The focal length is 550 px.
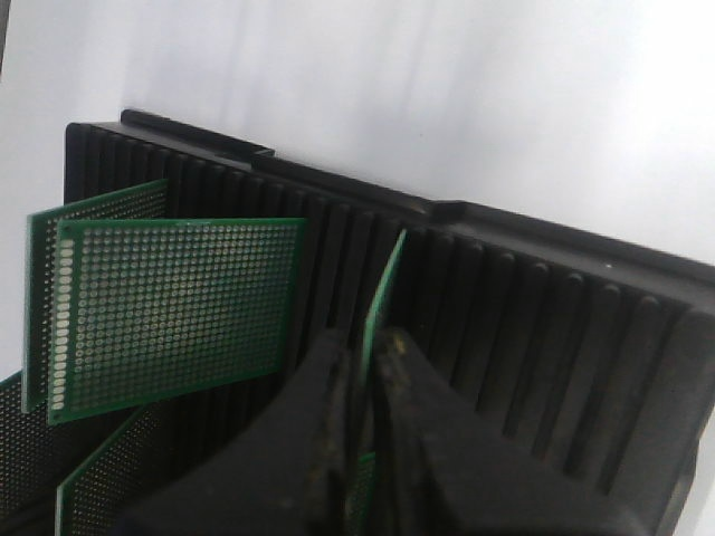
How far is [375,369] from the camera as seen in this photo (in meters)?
0.107

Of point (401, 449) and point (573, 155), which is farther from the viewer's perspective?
point (573, 155)

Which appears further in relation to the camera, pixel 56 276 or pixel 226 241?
pixel 226 241

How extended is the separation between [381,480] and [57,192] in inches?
11.28

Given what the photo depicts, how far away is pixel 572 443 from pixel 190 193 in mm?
158

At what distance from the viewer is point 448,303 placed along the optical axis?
0.551 feet

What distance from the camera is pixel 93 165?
23.9 centimetres

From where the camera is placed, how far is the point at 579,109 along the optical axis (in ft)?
0.593

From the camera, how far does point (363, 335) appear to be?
119 mm

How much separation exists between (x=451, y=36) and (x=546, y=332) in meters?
0.111

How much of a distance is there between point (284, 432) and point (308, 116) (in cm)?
17.4

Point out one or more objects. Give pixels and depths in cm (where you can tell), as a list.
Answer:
- circuit board [384, 294]
- rack [526, 325]: 15.8 cm

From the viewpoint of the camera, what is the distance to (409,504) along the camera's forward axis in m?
0.072

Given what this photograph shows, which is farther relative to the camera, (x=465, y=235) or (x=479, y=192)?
(x=479, y=192)

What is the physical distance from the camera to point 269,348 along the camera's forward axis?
0.197 meters

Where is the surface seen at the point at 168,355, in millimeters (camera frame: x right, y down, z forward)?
(-59, 35, 171)

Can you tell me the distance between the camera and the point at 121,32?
11.01 inches

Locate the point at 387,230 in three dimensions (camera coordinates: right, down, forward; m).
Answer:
(0.009, -0.004, 0.175)
